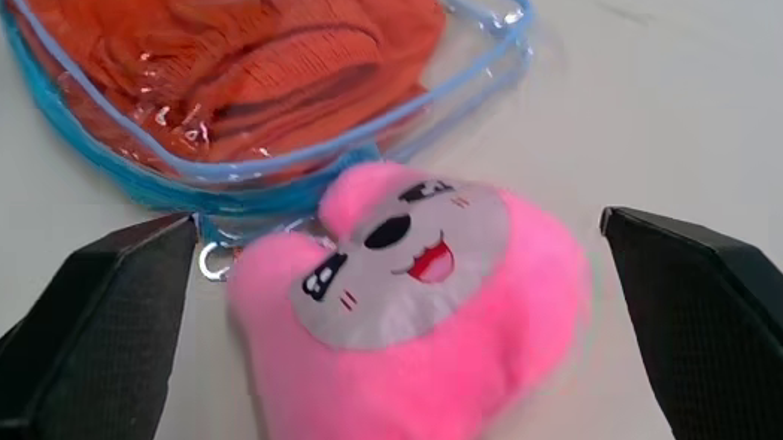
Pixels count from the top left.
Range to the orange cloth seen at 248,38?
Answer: 26.0 cm
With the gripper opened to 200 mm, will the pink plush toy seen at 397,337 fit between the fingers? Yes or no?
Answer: Yes
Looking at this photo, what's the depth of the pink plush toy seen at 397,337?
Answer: 13.6 cm
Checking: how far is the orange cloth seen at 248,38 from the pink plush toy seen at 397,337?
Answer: 17.1 cm
